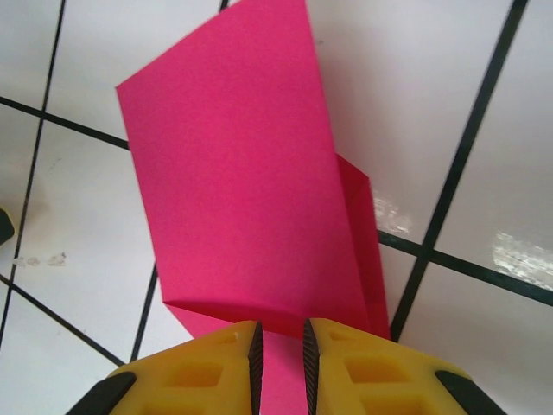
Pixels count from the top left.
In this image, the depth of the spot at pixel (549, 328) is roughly 9.4 cm.
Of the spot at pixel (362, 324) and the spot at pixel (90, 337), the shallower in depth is the spot at pixel (362, 324).
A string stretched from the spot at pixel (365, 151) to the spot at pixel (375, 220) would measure 2.3 cm.
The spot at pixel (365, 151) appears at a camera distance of 11.3 cm.
